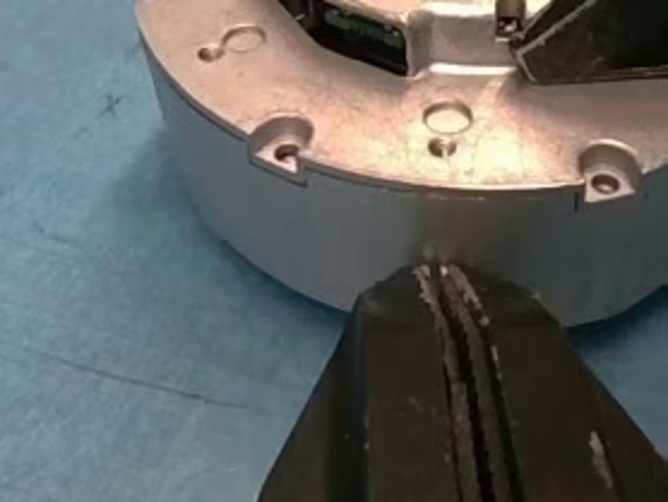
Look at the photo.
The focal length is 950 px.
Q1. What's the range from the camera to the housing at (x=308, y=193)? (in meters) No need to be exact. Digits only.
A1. 0.10

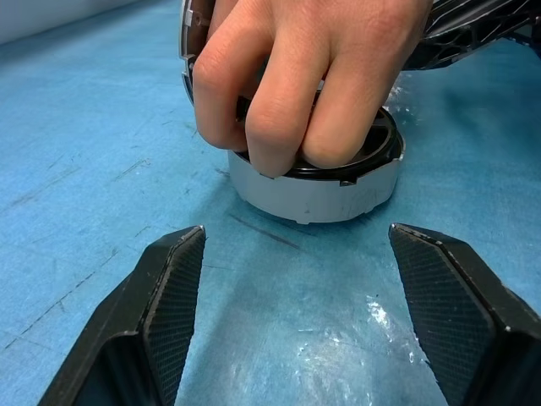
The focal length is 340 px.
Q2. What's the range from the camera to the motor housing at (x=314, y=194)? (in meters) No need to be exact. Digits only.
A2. 0.14

